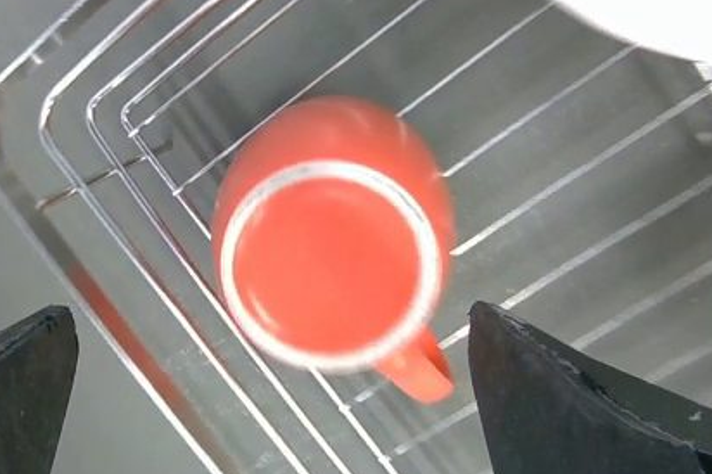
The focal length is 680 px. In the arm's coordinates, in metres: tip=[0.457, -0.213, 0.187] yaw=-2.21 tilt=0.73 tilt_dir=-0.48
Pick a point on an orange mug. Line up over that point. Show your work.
Orange mug: at (334, 236)
Where the gripper would land: (286, 290)
Gap right in the picture ≈ 0.013 m
Gap up in the picture ≈ 0.015 m
Picture right, in the arm's axes = (cos(yaw), sin(yaw)) = (cos(-2.21), sin(-2.21)) = (-0.597, -0.803)
Picture up, in the arm's axes = (-sin(yaw), cos(yaw)) = (0.803, -0.597)
Move = gap right × picture right + gap up × picture up = 0.013 × (-0.597, -0.803) + 0.015 × (0.803, -0.597) = (0.004, -0.019) m
Target = tip + move = (0.457, -0.213) + (0.004, -0.019) = (0.461, -0.232) m
Length of the move = √(0.004² + (-0.019)²) = 0.019 m
Already lined up (within 0.02 m)? 0.019 < 0.02, so yes
